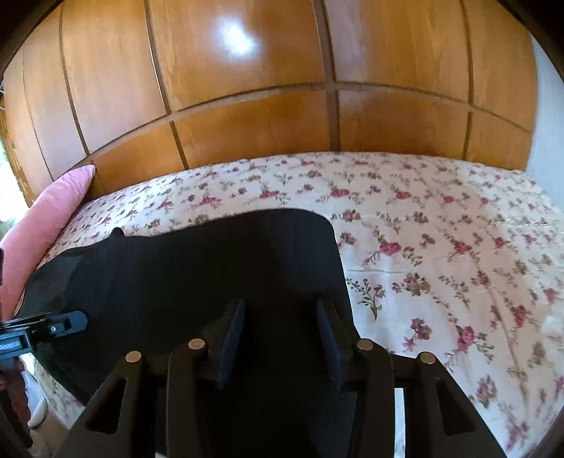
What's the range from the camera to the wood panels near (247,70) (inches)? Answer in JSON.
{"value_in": 14.1}

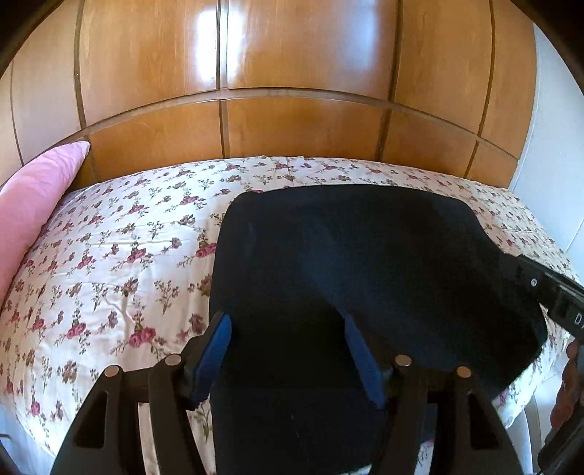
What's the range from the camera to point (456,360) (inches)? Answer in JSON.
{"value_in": 4.5}

